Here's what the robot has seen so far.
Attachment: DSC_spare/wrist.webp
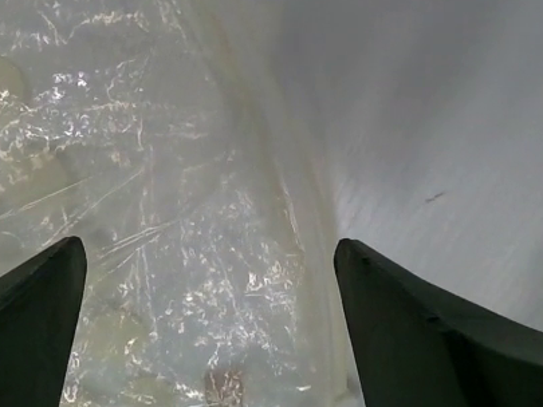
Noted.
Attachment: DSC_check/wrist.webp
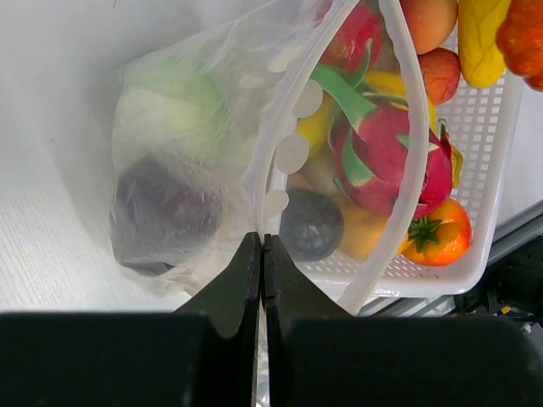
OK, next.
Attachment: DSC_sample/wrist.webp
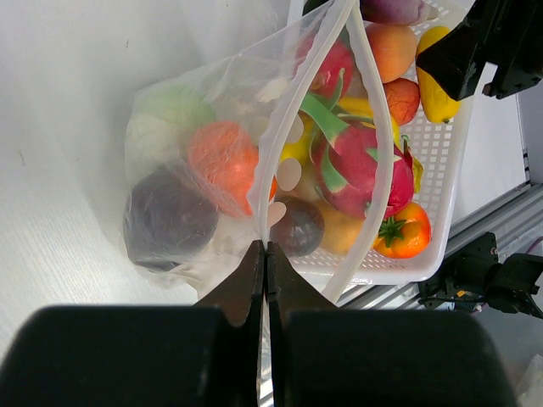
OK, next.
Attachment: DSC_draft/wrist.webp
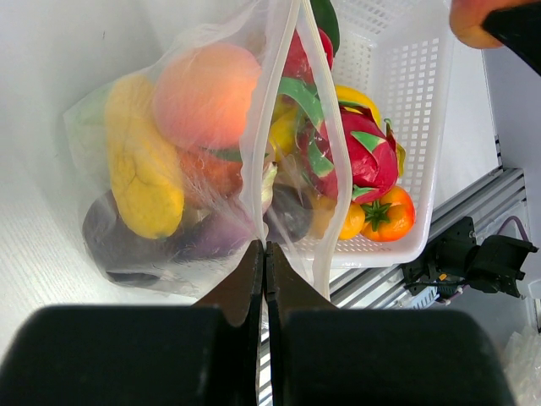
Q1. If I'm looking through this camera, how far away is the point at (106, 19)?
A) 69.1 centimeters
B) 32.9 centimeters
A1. B) 32.9 centimeters

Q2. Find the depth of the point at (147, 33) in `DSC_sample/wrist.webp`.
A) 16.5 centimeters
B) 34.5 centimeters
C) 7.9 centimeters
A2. B) 34.5 centimeters

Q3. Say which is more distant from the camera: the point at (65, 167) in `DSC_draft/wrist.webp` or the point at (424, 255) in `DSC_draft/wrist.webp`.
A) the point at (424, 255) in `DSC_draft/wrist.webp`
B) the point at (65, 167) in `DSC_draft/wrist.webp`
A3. A) the point at (424, 255) in `DSC_draft/wrist.webp`

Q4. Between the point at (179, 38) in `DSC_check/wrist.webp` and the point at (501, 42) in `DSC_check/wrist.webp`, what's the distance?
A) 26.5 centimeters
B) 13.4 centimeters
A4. A) 26.5 centimeters

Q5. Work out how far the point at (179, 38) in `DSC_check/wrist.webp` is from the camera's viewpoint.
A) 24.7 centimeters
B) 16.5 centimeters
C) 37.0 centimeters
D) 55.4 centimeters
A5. C) 37.0 centimeters

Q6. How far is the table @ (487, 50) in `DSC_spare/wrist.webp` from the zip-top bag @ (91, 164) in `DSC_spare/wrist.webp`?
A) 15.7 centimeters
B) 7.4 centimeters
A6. A) 15.7 centimeters

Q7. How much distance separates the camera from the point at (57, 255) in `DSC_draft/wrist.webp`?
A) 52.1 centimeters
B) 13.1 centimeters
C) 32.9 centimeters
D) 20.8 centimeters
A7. C) 32.9 centimeters

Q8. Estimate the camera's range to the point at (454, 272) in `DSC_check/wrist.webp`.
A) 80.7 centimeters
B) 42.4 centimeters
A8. B) 42.4 centimeters

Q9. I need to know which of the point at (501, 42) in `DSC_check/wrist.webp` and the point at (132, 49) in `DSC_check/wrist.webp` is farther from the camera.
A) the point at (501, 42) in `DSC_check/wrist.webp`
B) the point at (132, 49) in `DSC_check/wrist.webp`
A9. B) the point at (132, 49) in `DSC_check/wrist.webp`

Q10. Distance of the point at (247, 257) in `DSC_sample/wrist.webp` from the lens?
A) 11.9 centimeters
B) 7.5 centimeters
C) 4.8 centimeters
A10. A) 11.9 centimeters

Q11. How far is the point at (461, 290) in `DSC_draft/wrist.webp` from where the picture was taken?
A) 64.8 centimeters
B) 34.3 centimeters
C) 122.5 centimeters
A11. A) 64.8 centimeters

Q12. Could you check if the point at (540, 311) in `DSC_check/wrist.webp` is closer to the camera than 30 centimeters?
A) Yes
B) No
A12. B) No

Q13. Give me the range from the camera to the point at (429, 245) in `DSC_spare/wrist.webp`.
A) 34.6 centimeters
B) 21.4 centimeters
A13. B) 21.4 centimeters

